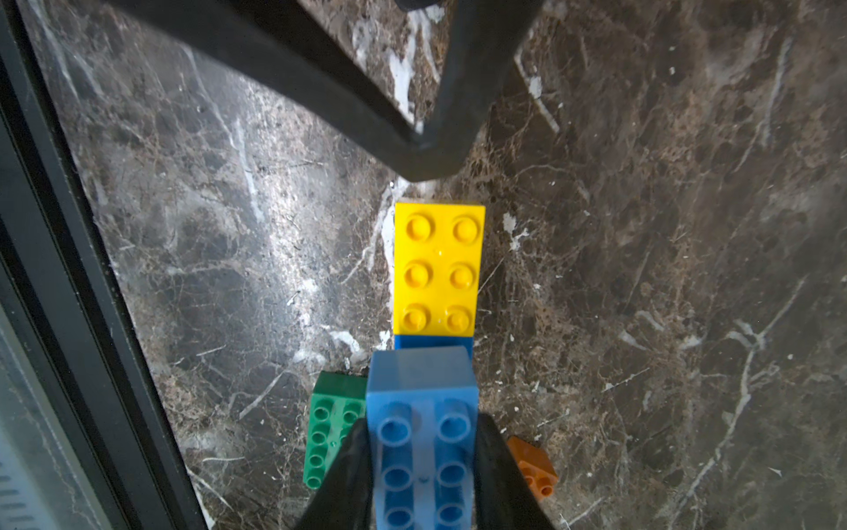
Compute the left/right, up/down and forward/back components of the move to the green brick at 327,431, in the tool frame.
Measured from the fingertips in the end effector's frame, the green brick at 327,431 lies 5.6 centimetres to the left, 7.0 centimetres down and 5.1 centimetres forward.
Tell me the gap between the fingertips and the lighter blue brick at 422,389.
The Euclidean distance from the gripper fingertips to the lighter blue brick at 422,389 is 2.2 centimetres.
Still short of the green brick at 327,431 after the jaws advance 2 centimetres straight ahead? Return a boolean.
true
